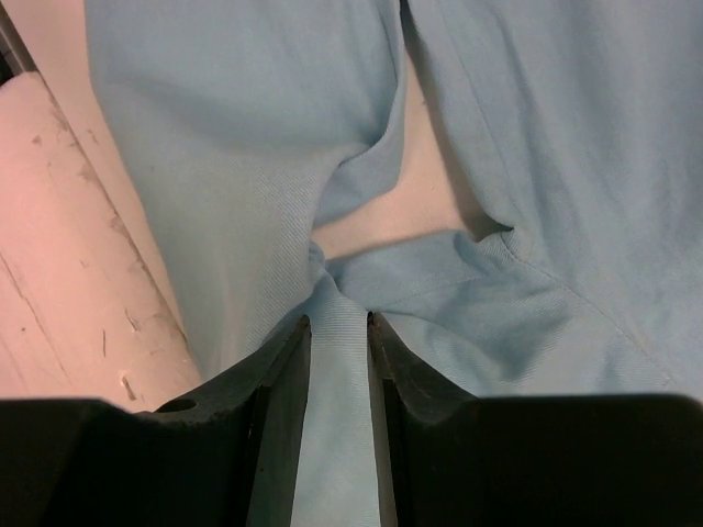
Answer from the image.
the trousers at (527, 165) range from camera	9.6 in
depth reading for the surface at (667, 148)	9.2 in
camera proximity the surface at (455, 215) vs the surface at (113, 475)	The surface at (113, 475)
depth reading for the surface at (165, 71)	11.4 in
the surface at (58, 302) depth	12.2 in
